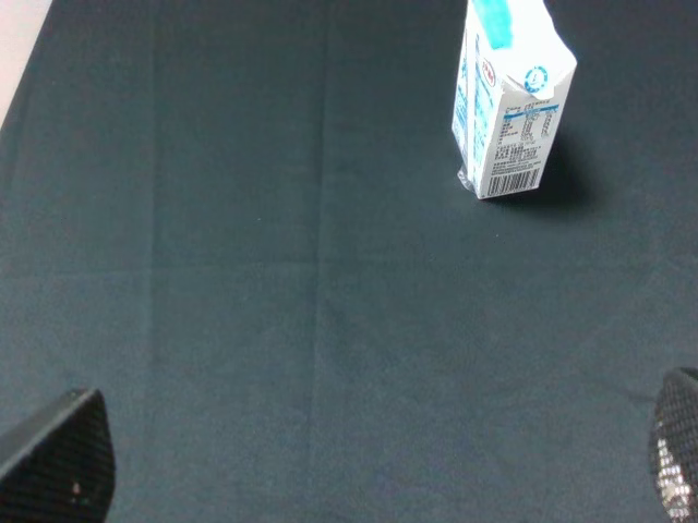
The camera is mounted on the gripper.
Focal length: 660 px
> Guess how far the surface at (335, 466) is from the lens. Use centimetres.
approximately 34.7 centimetres
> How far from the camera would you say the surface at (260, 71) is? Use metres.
approximately 0.501 metres
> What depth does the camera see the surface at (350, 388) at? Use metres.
approximately 0.369 metres
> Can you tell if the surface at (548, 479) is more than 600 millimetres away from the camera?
no
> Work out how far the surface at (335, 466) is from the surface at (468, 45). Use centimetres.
approximately 25.0 centimetres
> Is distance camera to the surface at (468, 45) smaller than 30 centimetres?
no
